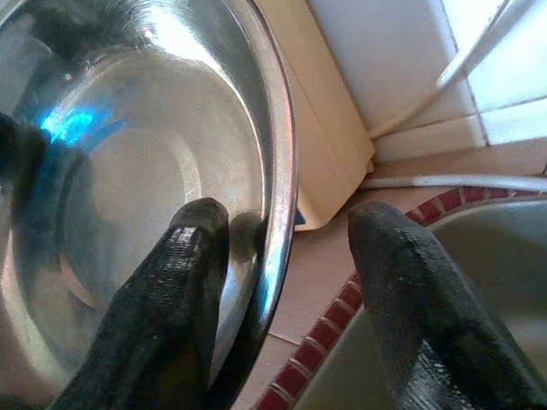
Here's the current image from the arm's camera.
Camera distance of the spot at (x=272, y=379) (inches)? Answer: 9.9 in
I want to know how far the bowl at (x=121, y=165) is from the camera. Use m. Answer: 0.154 m
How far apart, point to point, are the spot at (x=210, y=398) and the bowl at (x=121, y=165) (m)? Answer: 0.113 m
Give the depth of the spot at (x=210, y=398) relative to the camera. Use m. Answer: 0.073 m
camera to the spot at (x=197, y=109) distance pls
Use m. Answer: 0.133 m
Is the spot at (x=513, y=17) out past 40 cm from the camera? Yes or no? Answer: No
